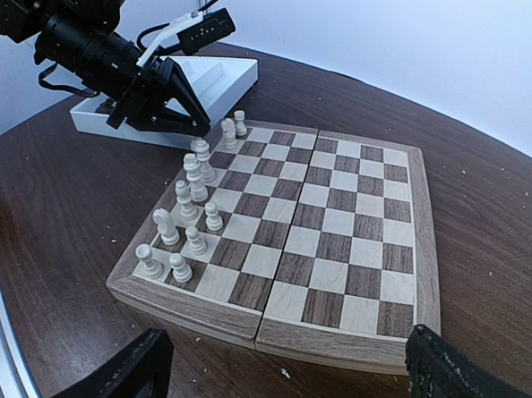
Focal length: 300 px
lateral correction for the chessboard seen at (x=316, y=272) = right
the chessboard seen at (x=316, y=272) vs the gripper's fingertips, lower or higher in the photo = higher
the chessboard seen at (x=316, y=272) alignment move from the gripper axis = right: 27 mm and down: 78 mm
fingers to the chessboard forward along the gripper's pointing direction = 134 mm
